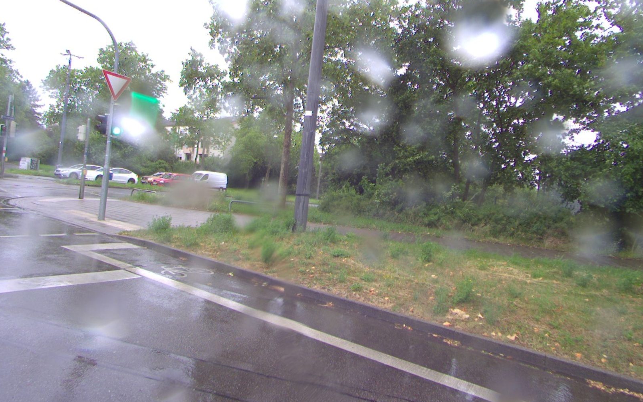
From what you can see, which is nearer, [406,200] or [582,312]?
[582,312]

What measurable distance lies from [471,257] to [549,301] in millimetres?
3135

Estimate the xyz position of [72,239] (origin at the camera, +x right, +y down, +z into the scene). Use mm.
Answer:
(-5026, 750, 7932)

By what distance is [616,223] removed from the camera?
1389 centimetres

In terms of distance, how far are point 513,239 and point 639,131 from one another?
5.23 meters

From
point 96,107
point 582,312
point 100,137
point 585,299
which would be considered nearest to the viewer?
point 582,312

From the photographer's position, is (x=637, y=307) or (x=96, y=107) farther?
(x=96, y=107)

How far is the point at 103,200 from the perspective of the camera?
1744cm

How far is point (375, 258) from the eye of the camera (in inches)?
306

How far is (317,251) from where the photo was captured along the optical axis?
8.08 m

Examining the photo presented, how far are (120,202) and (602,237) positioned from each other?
18.4 meters

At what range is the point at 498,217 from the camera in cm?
1419

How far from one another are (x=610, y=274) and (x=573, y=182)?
23.4 ft

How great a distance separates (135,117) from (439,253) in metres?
39.4

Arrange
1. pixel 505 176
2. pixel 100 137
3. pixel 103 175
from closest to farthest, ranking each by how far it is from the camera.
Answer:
pixel 505 176 → pixel 103 175 → pixel 100 137

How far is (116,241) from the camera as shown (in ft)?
28.1

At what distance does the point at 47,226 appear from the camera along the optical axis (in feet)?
30.4

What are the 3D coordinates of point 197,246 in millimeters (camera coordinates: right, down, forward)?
(-2598, 909, 8233)

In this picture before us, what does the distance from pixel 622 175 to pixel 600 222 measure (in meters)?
1.81

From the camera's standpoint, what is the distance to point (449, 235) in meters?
13.9

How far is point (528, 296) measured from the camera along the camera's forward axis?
6119 millimetres

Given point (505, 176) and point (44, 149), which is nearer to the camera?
point (505, 176)

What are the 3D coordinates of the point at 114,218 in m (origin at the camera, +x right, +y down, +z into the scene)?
(-6.07, 0.50, 11.52)
